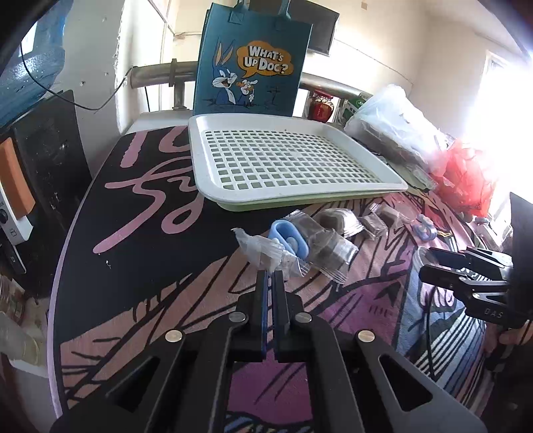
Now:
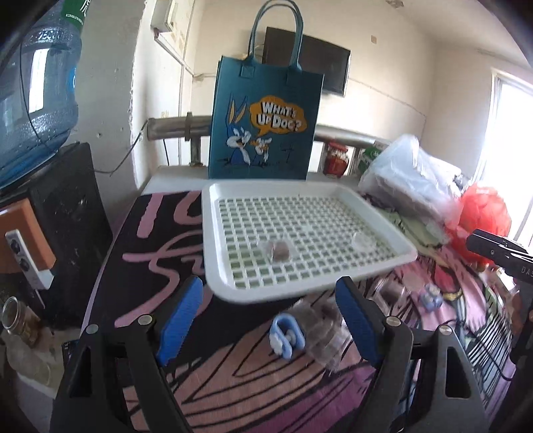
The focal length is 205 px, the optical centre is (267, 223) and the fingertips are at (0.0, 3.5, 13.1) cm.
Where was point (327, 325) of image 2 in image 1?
[329, 233]
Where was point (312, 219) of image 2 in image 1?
[300, 148]
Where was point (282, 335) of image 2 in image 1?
[282, 240]
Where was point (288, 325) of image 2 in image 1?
[288, 231]
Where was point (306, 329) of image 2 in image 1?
[307, 235]
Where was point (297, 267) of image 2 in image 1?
[290, 182]
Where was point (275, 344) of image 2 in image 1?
[275, 250]
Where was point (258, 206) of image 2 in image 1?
[245, 135]
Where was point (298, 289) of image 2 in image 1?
[295, 192]
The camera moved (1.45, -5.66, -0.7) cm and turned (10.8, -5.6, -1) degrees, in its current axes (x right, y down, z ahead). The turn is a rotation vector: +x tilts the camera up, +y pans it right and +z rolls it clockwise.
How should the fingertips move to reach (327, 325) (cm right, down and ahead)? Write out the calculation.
In image 1: (329, 233)
Lens distortion: too large to triangulate
Depth: about 17.7 cm
Right of the camera: about 5.9 cm
Down from the camera: about 10.0 cm
Offset = (right, down, depth) - fingertips = (5.9, 10.0, 17.7) - (0.0, 3.5, 13.1) = (5.9, 6.5, 4.6) cm
Would the fingertips close on that exact spot? no
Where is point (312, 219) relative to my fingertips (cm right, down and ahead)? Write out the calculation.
In image 1: (300, 148)
Lens distortion: too large to triangulate
Depth: about 35.0 cm
Right of the camera = (x - centre x) * depth / focal length = (312 - 267) * 35.0 / 205 = 7.7 cm
Down from the camera = (y - centre y) * depth / focal length = (219 - 223) * 35.0 / 205 = -0.7 cm
Offset = (right, down, depth) - fingertips = (7.7, -0.7, 35.0) - (0.0, 3.5, 13.1) = (7.7, -4.2, 21.9) cm
Would the fingertips close on that exact spot? no
